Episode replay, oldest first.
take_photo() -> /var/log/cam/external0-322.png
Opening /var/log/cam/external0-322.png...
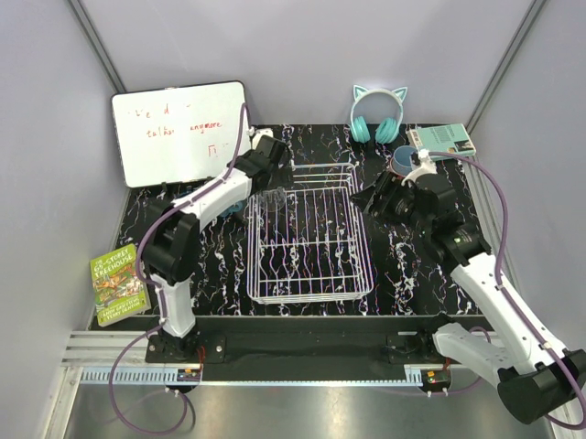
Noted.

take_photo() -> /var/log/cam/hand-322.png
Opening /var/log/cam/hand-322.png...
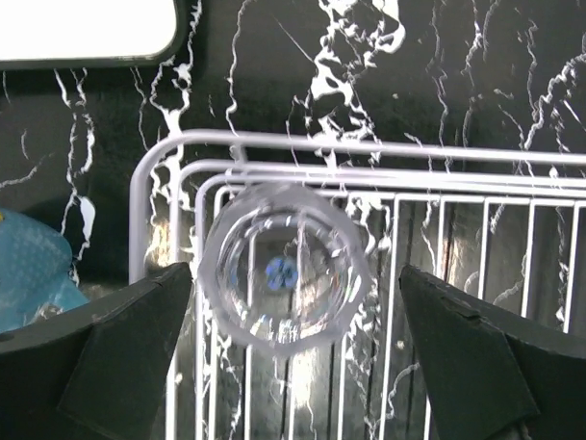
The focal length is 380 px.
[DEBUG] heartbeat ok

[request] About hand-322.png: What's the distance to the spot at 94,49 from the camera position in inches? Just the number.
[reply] 7.8
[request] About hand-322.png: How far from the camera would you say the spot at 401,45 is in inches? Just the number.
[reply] 9.6
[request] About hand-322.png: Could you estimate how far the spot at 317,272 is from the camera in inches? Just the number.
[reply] 5.8
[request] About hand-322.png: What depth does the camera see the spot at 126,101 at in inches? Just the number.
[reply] 9.2
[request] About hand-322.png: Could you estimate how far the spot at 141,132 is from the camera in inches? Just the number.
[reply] 9.3
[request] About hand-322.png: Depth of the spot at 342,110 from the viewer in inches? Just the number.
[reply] 9.6
